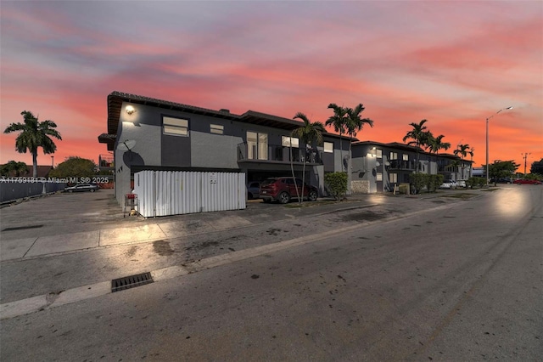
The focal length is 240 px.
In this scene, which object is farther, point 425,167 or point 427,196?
point 425,167

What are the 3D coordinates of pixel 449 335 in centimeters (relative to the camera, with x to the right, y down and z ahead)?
(223, 193, 303)

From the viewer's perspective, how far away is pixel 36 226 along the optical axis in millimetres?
9227

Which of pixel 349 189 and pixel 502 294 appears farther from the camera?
pixel 349 189

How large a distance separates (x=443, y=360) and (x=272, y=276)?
3.03m

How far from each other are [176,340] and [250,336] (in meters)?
0.93

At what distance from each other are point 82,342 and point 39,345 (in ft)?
1.70

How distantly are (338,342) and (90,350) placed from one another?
9.69 feet

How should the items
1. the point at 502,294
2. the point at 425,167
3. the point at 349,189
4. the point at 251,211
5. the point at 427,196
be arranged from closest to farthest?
the point at 502,294 < the point at 251,211 < the point at 427,196 < the point at 349,189 < the point at 425,167

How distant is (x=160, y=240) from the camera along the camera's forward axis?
777 centimetres

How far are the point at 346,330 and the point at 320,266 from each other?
2405 millimetres

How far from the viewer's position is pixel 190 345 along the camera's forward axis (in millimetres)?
2902

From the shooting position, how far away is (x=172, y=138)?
15398 mm

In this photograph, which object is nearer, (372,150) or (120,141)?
(120,141)

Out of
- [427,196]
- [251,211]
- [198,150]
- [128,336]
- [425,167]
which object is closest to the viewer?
[128,336]

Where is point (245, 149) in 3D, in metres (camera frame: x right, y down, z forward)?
(-1.91, -2.29, 17.84)

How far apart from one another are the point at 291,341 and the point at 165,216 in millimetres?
9731

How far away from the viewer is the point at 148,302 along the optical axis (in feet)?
13.2

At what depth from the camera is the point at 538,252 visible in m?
6.35

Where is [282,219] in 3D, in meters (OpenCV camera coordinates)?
(0.49, 1.78, 11.12)

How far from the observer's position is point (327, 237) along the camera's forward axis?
27.6 feet

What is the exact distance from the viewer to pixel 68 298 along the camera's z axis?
4270 millimetres

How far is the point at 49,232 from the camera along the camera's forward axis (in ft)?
27.0
